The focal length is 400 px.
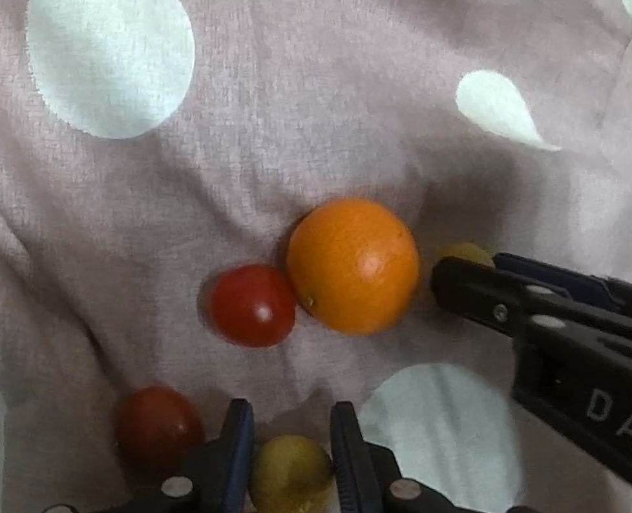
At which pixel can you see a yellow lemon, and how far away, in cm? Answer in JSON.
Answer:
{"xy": [292, 480], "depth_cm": 9.5}

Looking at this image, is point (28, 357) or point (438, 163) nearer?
point (28, 357)

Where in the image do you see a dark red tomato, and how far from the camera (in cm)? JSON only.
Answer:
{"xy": [156, 428], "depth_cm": 10.1}

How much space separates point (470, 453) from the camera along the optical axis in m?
0.124

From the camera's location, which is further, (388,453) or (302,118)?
(302,118)

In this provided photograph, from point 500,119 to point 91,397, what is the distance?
0.222 metres

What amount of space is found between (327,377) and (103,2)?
15.0 centimetres

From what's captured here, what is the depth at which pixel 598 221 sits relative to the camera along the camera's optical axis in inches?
6.55

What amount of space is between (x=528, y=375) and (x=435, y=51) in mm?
171

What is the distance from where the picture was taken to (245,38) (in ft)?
0.417

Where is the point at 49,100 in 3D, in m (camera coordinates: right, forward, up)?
(-0.087, 0.104, 0.056)

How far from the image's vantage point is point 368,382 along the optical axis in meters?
0.135

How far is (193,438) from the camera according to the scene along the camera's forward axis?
105 millimetres

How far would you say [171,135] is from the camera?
11.6cm

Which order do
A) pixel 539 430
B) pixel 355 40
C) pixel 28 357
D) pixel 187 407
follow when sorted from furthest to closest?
pixel 355 40
pixel 539 430
pixel 187 407
pixel 28 357

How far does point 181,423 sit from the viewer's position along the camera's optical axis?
10.5 cm

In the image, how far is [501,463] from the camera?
12.2 cm

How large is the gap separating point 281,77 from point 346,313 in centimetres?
8.6

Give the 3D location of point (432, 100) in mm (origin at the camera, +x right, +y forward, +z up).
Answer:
(54, 171, 74)
